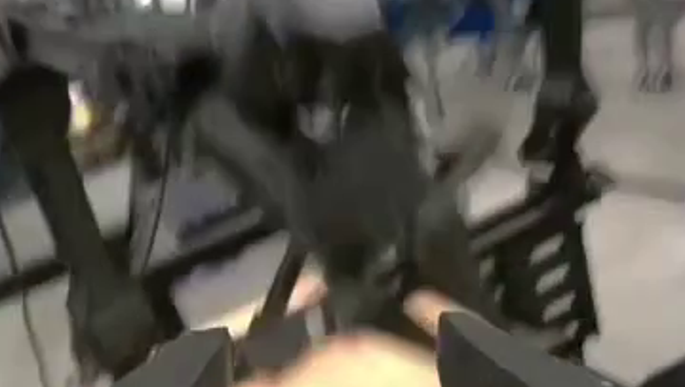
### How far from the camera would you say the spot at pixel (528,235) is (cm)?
84.1 centimetres

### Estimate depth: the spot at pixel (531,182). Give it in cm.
90.1 centimetres

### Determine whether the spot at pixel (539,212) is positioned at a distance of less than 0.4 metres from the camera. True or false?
false

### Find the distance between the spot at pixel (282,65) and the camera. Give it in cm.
27.3 centimetres

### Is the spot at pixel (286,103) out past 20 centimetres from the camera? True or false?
true

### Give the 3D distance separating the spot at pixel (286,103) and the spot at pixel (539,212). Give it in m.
0.644 metres

